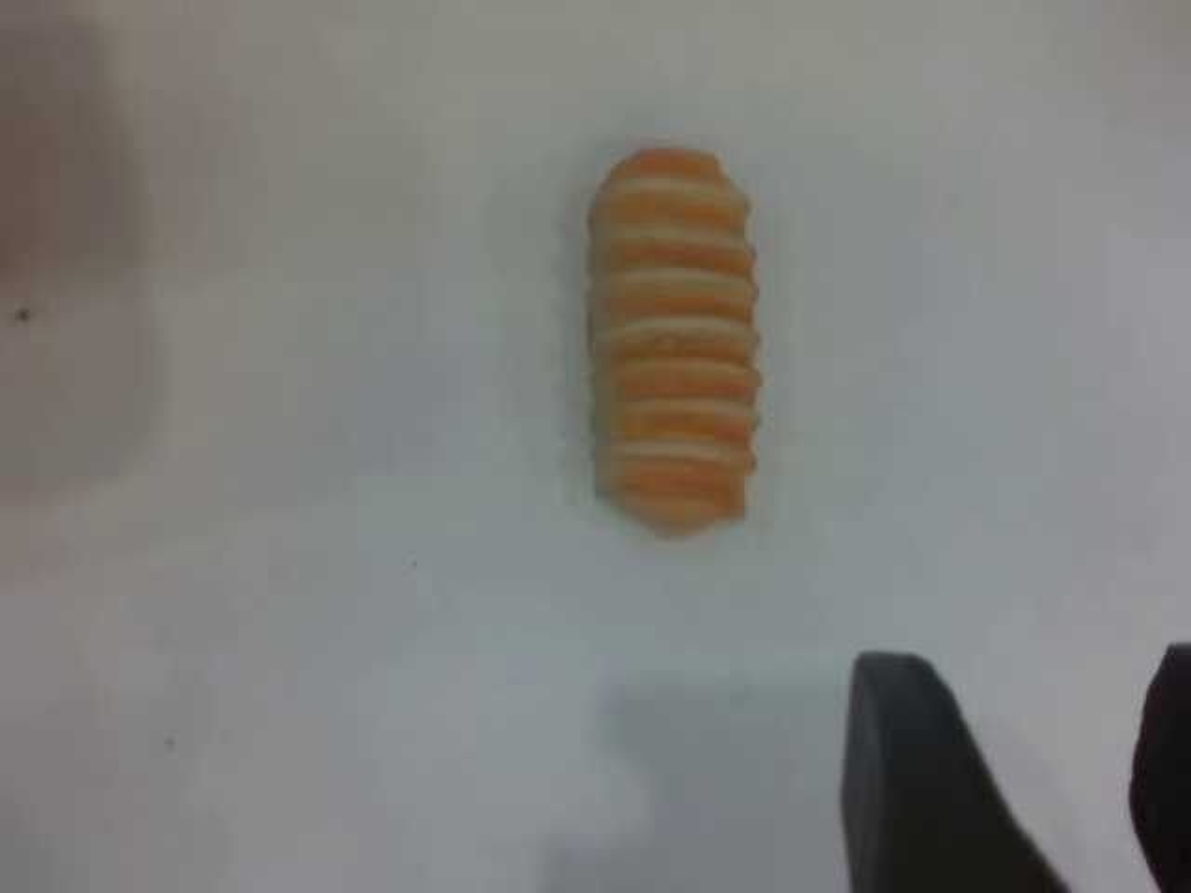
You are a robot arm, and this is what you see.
approx. length of the bread near (x=672, y=335) ... 14.8 centimetres.
the bread near (x=672, y=335) z distance from camera ... 40.7 centimetres.
grip width for the bread near (x=672, y=335) ... 6.2 centimetres.
